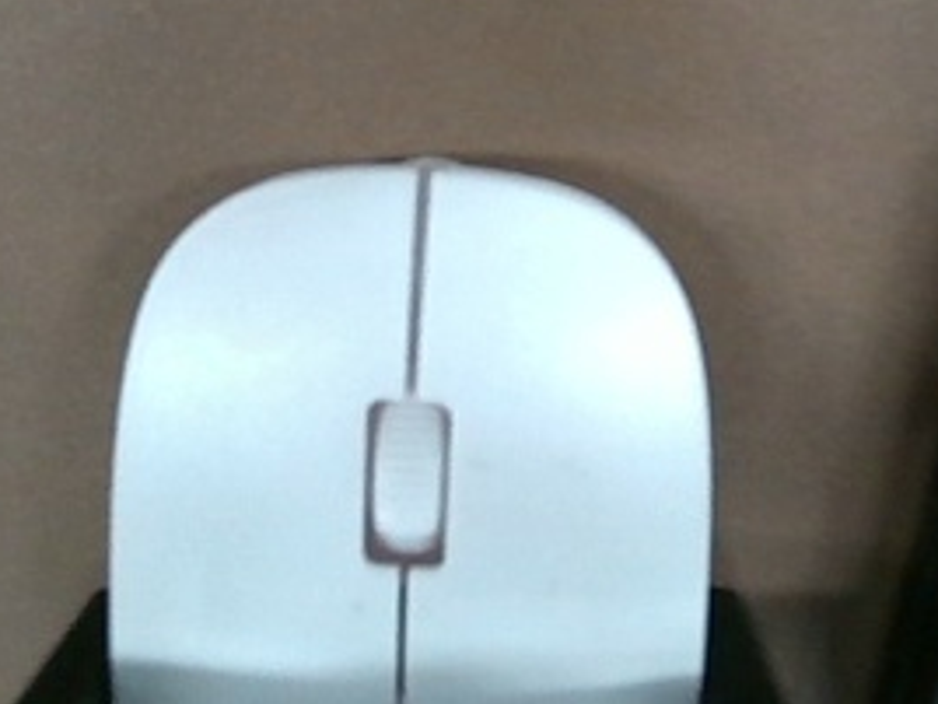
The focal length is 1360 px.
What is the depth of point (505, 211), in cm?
12.7
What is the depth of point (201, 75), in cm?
13.3
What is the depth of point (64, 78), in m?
0.134
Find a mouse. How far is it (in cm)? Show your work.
Pixel: (411, 548)
Edge pixels: (110, 590), (705, 590)
Apparent span = 705 - 110 = 595 px
Real span ≈ 5.7 cm
Distance from the camera = focal length · real span / apparent span = 1360 · 5.7 / 595 = 13.0 cm
